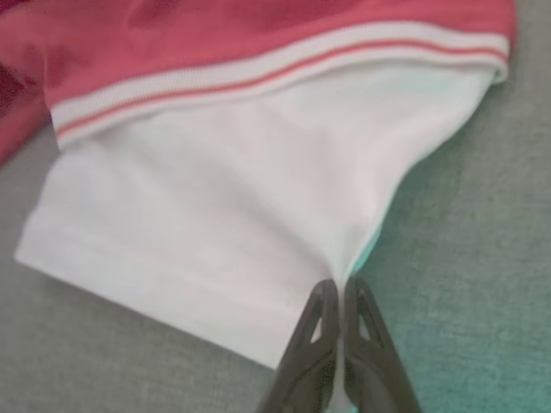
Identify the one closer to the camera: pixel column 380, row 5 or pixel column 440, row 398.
pixel column 440, row 398
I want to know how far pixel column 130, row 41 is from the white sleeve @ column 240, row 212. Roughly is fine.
9 cm
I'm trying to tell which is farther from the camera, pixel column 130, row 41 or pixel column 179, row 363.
pixel column 130, row 41
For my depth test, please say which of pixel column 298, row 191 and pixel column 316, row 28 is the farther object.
pixel column 316, row 28
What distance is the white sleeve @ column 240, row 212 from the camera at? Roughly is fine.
13 cm
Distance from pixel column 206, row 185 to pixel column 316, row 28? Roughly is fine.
7 cm
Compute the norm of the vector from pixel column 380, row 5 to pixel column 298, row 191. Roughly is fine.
8 cm
